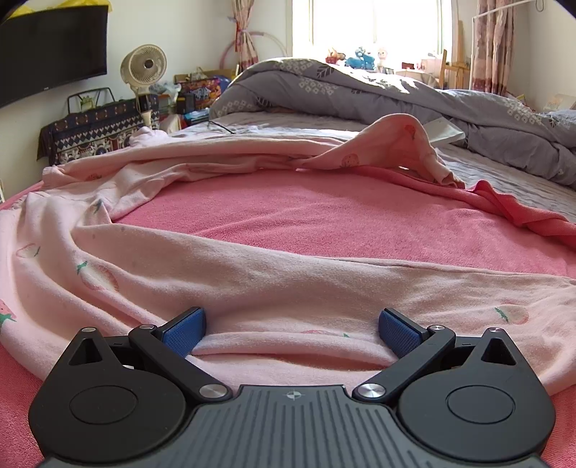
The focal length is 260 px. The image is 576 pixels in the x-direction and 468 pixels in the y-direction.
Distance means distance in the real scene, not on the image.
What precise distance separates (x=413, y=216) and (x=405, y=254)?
3.16 inches

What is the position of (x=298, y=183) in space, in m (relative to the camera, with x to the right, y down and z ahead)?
(0.006, -0.078, 0.325)

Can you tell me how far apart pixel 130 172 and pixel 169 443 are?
0.35 meters

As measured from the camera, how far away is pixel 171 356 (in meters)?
0.07

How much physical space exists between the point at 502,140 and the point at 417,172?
1.862 ft

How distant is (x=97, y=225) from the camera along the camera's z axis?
0.18 m

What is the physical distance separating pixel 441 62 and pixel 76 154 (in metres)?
2.61

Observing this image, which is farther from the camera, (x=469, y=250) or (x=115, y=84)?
(x=115, y=84)

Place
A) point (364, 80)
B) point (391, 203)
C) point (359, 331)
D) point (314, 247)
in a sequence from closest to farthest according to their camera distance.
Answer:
point (359, 331) < point (314, 247) < point (391, 203) < point (364, 80)

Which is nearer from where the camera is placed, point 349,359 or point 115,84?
point 349,359

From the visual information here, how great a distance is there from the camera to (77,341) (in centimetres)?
6.3

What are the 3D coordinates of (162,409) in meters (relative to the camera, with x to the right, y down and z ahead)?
(-0.029, 0.036, 0.047)

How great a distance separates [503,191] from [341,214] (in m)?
0.41

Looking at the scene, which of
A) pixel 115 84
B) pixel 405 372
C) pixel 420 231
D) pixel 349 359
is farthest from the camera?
pixel 115 84

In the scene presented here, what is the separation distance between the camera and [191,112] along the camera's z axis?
1612 millimetres

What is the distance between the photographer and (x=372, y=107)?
0.78 m

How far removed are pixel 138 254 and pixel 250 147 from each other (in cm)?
22.3

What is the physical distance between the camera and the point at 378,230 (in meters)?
0.24

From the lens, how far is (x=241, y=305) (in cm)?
14.3

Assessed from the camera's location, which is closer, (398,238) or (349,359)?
(349,359)

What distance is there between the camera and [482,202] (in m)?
0.31

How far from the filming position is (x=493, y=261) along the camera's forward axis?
0.20 meters

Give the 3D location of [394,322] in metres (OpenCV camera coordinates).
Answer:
(0.045, 0.034, 0.112)
